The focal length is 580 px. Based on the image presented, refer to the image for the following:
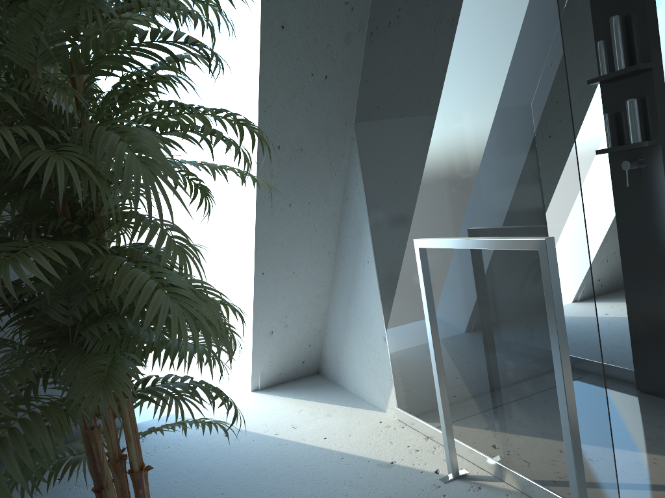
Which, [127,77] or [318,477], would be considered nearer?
[127,77]

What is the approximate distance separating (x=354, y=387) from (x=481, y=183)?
1.64 m

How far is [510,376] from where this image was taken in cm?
184

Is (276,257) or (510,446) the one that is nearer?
(510,446)

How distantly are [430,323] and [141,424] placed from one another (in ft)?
6.36

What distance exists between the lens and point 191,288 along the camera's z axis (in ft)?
3.53

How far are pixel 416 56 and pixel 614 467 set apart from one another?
1408mm

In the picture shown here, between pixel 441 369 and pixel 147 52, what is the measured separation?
138cm

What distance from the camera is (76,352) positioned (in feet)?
3.97

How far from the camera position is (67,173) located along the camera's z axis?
3.72 feet

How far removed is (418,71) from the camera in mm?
2006

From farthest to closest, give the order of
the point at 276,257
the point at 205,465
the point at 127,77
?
the point at 276,257 → the point at 205,465 → the point at 127,77

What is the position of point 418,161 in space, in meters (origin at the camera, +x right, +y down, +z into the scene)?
(0.32, -0.32, 2.11)

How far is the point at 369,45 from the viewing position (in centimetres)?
229

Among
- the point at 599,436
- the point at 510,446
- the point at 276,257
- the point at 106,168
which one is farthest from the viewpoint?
the point at 276,257

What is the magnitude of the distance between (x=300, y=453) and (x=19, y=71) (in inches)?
71.5

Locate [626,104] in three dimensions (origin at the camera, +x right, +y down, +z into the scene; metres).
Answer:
(1.17, -0.58, 2.30)

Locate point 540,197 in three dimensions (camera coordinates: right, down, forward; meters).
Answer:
(0.57, -0.14, 1.58)

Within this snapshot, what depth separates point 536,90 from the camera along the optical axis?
152 cm

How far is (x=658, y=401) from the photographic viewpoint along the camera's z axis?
2.42 m

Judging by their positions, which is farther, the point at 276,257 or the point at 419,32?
the point at 276,257

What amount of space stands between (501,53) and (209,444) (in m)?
2.11

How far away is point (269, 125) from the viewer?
2379 millimetres
